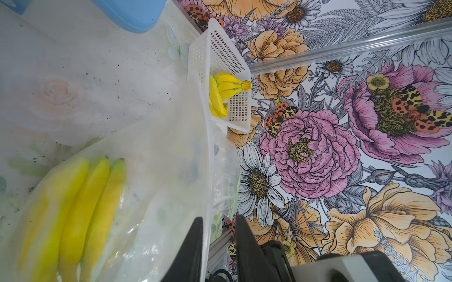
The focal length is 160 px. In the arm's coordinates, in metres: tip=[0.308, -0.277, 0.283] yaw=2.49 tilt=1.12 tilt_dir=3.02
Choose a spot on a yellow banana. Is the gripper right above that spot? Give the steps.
Yellow banana: at (60, 186)
Spot straight below the gripper: (67, 177)
Error right in the picture ≈ -0.006 m
Error up in the picture ≈ -0.011 m
Picture right, in the arm's axes = (cos(yaw), sin(yaw)) = (cos(2.49), sin(2.49)) = (-0.795, 0.606)
Picture up, in the arm's axes = (-sin(yaw), cos(yaw)) = (-0.606, -0.795)
Move = error right × picture right + error up × picture up = -0.006 × (-0.795, 0.606) + (-0.011) × (-0.606, -0.795) = (0.011, 0.005) m
Target = tip + move = (0.308, -0.277) + (0.011, 0.005) = (0.319, -0.272) m
Distance to move = √(0.011² + 0.005²) = 0.012 m
Lined up (within 0.02 m)? 0.012 < 0.02, so yes
